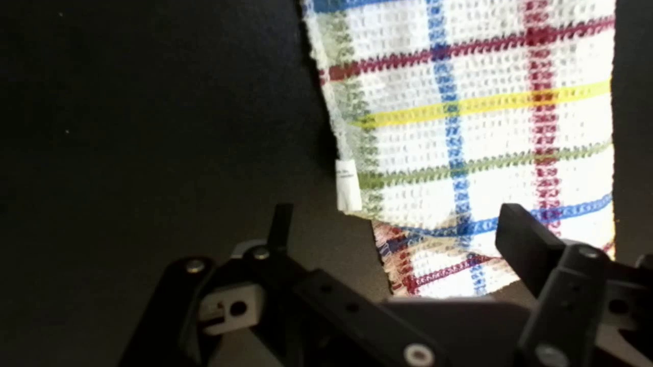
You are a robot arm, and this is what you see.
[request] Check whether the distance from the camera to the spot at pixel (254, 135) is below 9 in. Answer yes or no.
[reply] Yes.
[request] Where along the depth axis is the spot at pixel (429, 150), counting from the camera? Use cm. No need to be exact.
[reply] Around 18 cm.
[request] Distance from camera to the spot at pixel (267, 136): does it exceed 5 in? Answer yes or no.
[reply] Yes.
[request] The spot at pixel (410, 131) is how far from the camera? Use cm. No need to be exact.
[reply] Around 17 cm.
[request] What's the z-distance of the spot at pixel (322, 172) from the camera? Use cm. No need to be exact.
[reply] Around 19 cm.
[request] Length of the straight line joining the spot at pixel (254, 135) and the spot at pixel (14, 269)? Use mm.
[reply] Around 134 mm.
